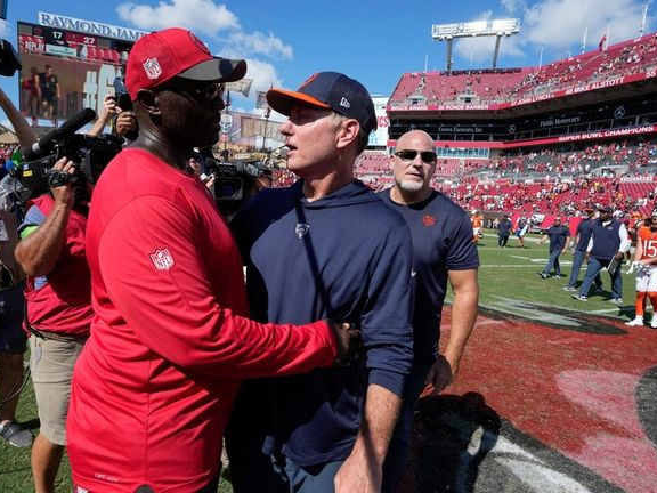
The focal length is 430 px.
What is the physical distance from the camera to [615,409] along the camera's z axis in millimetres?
4575

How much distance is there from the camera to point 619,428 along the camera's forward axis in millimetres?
4170

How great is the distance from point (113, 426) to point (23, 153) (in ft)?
5.95

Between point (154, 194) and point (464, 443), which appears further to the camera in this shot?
point (464, 443)

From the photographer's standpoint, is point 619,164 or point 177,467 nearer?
point 177,467

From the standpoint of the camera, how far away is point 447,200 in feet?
10.7

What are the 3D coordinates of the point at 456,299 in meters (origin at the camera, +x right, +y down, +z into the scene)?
(0.88, 0.37, 3.09)

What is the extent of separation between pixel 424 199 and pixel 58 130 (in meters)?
2.35

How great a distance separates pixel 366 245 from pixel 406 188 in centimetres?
163

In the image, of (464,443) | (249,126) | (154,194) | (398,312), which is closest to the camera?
(154,194)

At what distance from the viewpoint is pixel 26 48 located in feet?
110

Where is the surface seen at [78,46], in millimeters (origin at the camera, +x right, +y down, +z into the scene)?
(-21566, -17238, 34908)

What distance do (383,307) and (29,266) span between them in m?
1.85

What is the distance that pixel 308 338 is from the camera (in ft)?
4.43

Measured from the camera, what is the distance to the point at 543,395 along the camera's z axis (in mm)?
4733

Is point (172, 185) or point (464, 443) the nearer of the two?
point (172, 185)

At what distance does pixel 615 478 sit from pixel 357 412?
9.20 feet

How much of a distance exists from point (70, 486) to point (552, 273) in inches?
572

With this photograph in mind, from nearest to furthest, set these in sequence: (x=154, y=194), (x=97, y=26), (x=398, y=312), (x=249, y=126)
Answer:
(x=154, y=194) → (x=398, y=312) → (x=97, y=26) → (x=249, y=126)

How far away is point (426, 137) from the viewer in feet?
11.0

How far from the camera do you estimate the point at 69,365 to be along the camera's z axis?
7.77 ft

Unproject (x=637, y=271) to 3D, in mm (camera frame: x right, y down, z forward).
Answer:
(5879, 472, 8882)

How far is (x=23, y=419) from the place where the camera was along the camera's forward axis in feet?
11.1
